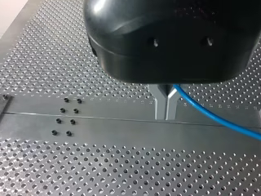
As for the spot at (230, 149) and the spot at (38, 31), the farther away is the spot at (38, 31).
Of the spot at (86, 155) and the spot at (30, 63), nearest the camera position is the spot at (86, 155).
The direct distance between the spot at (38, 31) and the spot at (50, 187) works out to 50.5 centimeters.
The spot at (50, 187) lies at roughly 45.4 centimeters from the camera.
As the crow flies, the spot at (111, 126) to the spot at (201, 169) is 20.4 centimeters.
